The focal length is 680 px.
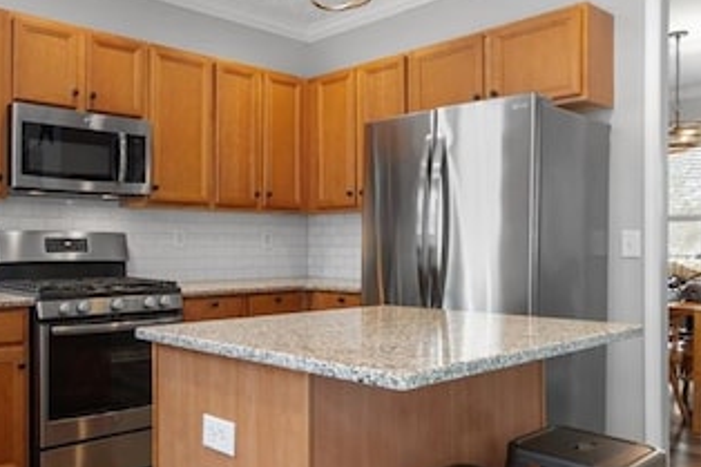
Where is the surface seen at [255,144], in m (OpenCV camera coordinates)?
(-0.63, -0.57, 4.31)

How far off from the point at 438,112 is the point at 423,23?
127 centimetres

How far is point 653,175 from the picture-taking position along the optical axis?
3331mm

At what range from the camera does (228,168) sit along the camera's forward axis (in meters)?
4.14

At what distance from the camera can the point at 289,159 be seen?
4.52 m

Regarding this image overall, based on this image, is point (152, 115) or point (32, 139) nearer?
point (32, 139)

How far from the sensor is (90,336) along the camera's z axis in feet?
9.83

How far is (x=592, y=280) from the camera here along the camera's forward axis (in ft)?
10.9

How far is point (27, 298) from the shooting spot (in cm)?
284

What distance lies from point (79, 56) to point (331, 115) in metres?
1.70

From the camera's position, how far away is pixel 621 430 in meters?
3.36

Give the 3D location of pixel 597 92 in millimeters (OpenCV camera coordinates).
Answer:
(1131, -659, 3401)

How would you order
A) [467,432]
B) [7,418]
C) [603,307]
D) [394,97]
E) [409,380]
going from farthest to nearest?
[394,97], [603,307], [7,418], [467,432], [409,380]

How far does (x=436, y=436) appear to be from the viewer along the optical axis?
1.79 meters

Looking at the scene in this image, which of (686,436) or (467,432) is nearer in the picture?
(467,432)

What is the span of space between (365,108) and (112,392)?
2.29 meters

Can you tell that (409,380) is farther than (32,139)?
No

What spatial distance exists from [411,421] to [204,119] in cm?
277

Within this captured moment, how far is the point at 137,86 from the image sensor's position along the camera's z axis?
3.67 meters

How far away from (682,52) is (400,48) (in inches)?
106

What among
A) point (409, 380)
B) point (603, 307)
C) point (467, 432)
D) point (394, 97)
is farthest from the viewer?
point (394, 97)

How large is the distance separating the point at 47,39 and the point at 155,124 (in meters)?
0.74

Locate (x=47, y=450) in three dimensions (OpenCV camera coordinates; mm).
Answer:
(-1352, 967, 2842)
